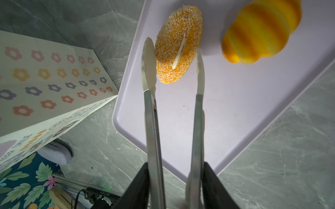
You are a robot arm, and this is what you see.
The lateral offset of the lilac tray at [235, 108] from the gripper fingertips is 4.2 inches to the right.
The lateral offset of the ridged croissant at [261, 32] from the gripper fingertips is 3.8 inches to the right.
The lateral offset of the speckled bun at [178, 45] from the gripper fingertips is 0.2 inches to the right.
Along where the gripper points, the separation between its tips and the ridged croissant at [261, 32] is 3.5 inches.
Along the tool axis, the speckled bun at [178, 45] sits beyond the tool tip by 3.9 inches.
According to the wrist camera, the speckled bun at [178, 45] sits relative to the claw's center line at 3.1 inches up.
